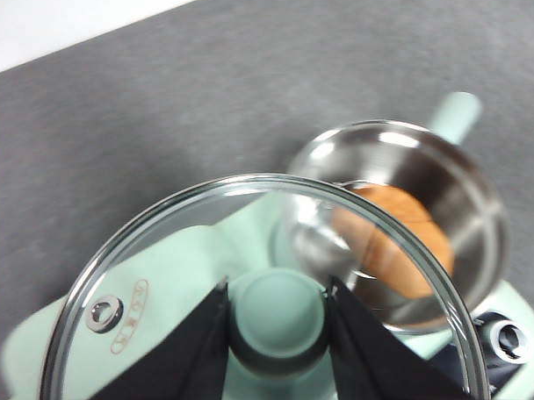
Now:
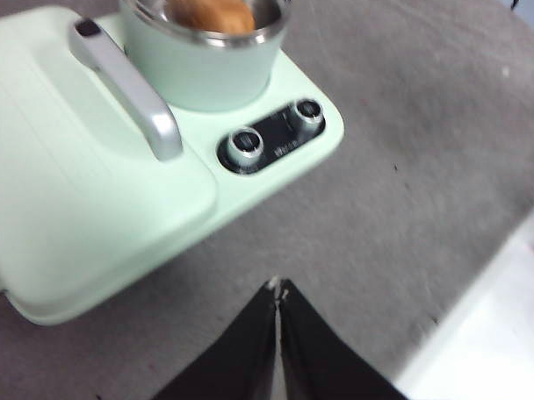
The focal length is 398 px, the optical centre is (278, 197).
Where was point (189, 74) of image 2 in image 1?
hidden
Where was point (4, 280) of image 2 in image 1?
out of view
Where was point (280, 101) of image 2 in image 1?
hidden
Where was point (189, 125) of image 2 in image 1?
hidden
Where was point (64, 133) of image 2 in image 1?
out of view
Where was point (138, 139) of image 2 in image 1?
out of view
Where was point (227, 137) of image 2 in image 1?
hidden
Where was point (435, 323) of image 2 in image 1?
out of view
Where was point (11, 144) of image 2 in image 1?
out of view
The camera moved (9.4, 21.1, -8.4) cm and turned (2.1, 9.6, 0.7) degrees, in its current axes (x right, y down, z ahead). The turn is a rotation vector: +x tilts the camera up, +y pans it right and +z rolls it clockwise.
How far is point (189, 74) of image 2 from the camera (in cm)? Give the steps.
Match in image 1: hidden, so can't triangulate
Estimated depth ≈ 35.5 cm
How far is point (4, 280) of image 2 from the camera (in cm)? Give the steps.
Match in image 1: out of view, so can't triangulate
Estimated depth ≈ 26.0 cm
